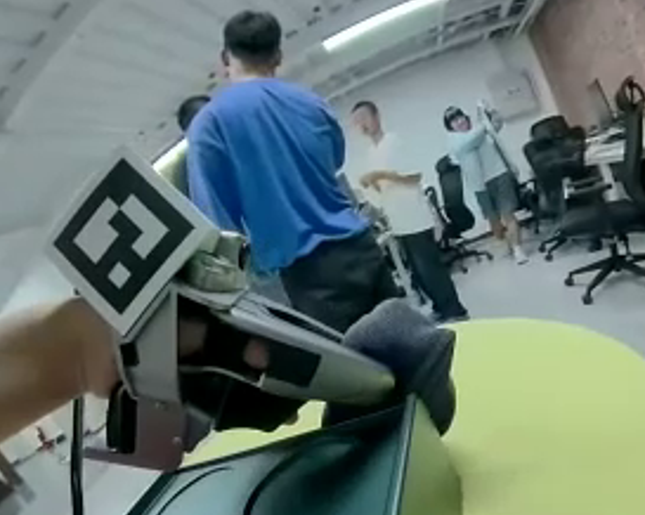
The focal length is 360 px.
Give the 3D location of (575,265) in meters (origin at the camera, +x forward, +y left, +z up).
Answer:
(2.456, -1.963, 0.041)

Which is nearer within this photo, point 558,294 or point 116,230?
point 116,230

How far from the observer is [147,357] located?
165mm

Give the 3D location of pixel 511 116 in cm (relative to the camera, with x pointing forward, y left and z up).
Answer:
(482.4, -257.6, 215.0)

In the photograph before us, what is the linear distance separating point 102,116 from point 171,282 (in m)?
4.15

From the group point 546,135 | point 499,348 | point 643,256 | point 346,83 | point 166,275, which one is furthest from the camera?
point 346,83

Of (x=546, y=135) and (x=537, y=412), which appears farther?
(x=546, y=135)

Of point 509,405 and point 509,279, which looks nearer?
point 509,405

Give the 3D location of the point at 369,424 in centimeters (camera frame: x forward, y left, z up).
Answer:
(19.9, -2.7, -9.9)

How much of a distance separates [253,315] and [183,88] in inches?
168.94

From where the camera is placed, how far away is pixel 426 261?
245.3cm

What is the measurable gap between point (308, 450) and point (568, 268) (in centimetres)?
299.4

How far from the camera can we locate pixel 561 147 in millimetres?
2709

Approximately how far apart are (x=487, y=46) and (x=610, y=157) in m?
3.41

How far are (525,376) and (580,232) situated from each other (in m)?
2.08

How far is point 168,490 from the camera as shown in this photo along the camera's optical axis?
24.9 centimetres

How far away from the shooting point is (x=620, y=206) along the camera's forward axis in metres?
1.71

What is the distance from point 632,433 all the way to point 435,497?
0.479ft

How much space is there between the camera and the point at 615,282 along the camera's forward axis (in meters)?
1.88

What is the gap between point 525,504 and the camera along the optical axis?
0.16m

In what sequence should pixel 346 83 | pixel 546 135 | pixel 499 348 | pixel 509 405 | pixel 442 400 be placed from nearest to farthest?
pixel 442 400 < pixel 509 405 < pixel 499 348 < pixel 546 135 < pixel 346 83

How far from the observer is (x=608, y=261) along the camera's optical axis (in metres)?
1.90

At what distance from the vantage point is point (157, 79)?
3398 mm
